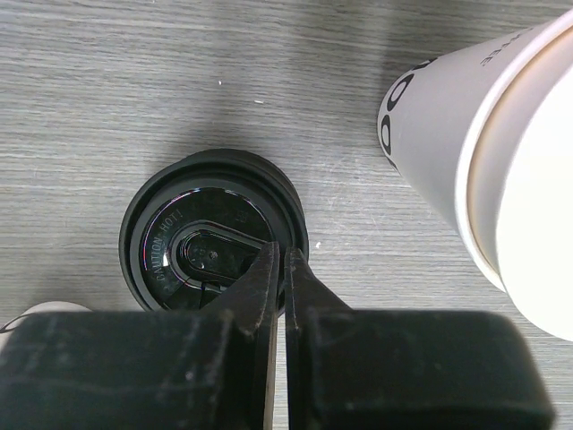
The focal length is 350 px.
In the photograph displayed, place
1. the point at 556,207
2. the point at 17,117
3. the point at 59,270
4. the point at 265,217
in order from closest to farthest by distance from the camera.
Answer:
the point at 556,207, the point at 265,217, the point at 17,117, the point at 59,270

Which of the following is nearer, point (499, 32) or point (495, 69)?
point (495, 69)

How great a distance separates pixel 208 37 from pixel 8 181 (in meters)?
0.13

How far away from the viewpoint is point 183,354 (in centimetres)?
3.6

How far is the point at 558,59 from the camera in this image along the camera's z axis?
72 millimetres

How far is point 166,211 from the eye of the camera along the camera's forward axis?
15.1 cm

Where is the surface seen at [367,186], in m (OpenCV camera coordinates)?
(0.047, -0.016, 0.207)

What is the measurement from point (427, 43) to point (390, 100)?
0.04m

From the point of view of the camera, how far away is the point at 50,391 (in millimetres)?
30

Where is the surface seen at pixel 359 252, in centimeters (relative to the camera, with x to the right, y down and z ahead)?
(4.5, 2.4, 22.2)

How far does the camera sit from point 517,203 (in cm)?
7.6

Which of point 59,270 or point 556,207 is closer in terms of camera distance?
point 556,207

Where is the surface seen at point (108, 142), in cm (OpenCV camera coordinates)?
(-9.5, -3.8, 18.4)

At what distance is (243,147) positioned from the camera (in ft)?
0.63

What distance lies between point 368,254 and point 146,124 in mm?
150

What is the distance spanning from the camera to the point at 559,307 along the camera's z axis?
8.7cm

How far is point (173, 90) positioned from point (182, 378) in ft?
0.56

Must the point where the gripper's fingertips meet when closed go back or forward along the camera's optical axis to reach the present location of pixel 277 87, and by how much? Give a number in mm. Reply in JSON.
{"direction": "forward", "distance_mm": 33}

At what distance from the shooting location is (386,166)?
7.99 inches

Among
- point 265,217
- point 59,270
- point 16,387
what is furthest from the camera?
point 59,270

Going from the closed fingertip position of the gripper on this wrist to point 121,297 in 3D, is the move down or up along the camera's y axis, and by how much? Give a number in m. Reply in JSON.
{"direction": "down", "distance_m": 0.034}

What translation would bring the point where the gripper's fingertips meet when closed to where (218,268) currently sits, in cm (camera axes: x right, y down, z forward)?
(-2.8, 0.6, 0.6)

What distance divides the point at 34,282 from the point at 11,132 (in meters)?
0.09

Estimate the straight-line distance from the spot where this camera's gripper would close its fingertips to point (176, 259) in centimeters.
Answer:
4.6

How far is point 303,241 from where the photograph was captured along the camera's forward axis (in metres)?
0.16

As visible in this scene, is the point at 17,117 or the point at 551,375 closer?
the point at 551,375

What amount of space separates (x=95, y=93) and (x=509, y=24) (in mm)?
216
